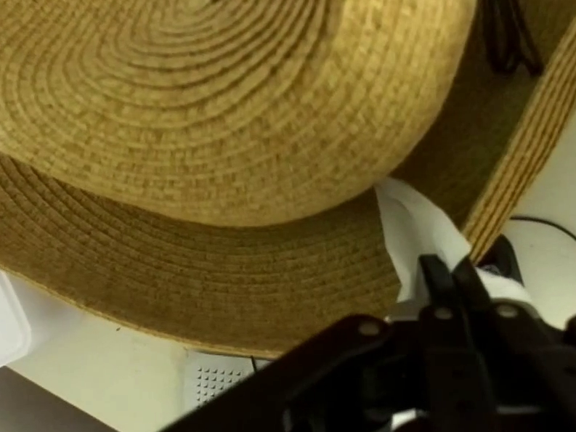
Query: Straight-line distance, the point at <196, 240> to the tan straw hat seen at <211, 104>?
Result: 8.6 cm
Query: Report the point-to-point distance between the point at <299, 51> and the point at <431, 220>.
Result: 6.8 cm
Query: Give the depth of the tan straw hat seen at <211, 104> relative to the camera.
Result: 13.2 cm
Query: What's the as-the-crow-flies distance from the point at <347, 305> to the point at <282, 373>?
Result: 7.9 cm
